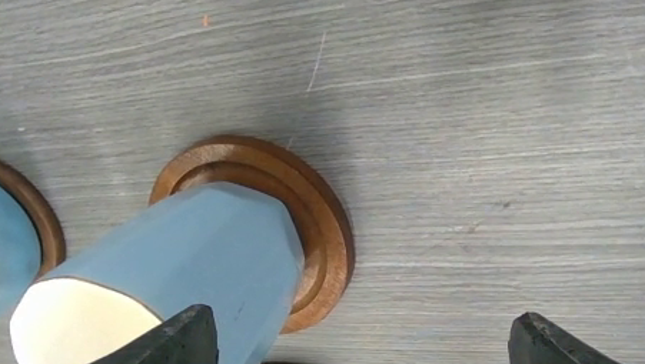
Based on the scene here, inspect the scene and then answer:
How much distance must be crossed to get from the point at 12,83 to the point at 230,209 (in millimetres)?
159

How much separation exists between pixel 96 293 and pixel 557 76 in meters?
0.19

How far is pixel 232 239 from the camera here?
246 mm

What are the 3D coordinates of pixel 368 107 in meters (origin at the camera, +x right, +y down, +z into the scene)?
(0.021, -0.032, 0.275)

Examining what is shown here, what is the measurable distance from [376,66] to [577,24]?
8.1cm

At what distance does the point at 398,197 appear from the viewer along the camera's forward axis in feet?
0.94

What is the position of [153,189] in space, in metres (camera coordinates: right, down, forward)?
(-0.084, 0.004, 0.322)

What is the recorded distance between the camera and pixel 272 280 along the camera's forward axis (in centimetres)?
25.3

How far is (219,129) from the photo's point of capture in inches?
12.09

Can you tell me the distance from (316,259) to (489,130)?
4.10 inches

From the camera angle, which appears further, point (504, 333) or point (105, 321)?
point (504, 333)

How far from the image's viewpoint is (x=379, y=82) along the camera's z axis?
0.882 feet

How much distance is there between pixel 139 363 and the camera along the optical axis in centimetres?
10.5

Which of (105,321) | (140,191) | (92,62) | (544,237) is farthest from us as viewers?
(140,191)

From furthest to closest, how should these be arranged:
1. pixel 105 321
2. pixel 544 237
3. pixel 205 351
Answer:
pixel 544 237
pixel 105 321
pixel 205 351

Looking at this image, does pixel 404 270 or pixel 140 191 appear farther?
pixel 140 191

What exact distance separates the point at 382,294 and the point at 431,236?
0.145ft

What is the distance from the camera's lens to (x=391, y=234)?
29.6 centimetres

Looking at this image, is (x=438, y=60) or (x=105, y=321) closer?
(x=105, y=321)

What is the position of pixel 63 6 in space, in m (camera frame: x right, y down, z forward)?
(-0.121, -0.082, 0.311)

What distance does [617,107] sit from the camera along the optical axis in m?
0.24

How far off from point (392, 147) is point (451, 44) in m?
0.05

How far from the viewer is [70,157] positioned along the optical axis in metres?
0.35
